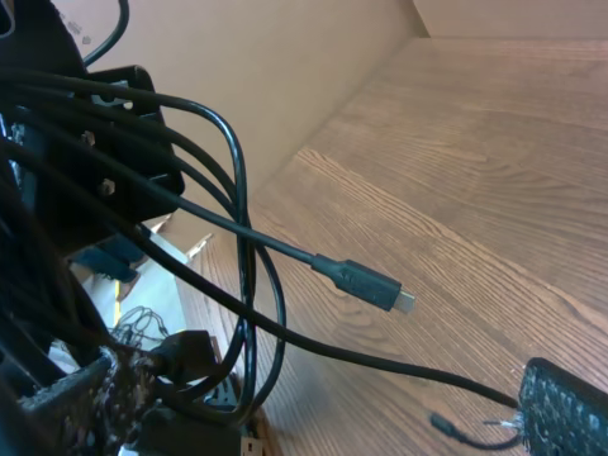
Seen from the camera, the spot at pixel (427, 85) lies at a depth of 31.7 inches.
Seen from the camera, the spot at pixel (131, 312) lies at a depth of 122.0 inches.
Seen from the camera, the spot at pixel (451, 171) lies at a depth of 23.8 inches.
Seen from the camera, the spot at pixel (399, 53) lies at a depth of 38.5 inches.
Seen from the camera, the spot at pixel (471, 409) lies at a depth of 15.1 inches.
Seen from the camera, the spot at pixel (118, 312) lies at a depth of 126.7 inches.
